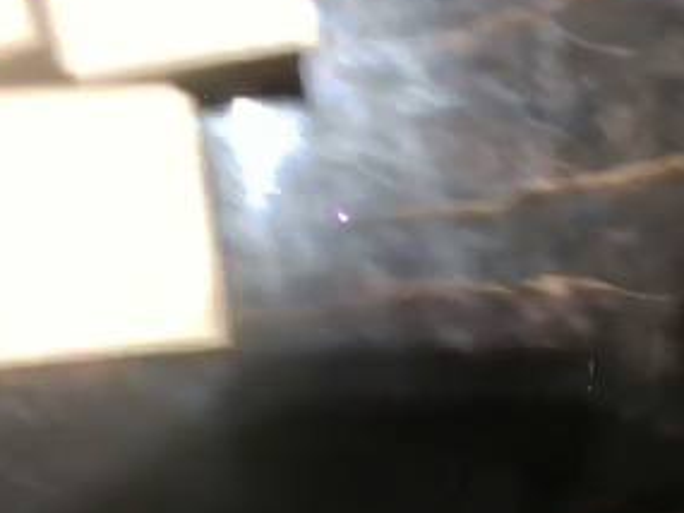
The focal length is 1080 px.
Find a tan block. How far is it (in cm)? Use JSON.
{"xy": [150, 20], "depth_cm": 19.8}
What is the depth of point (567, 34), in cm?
26.1
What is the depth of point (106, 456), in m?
0.258
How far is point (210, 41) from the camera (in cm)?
20.0
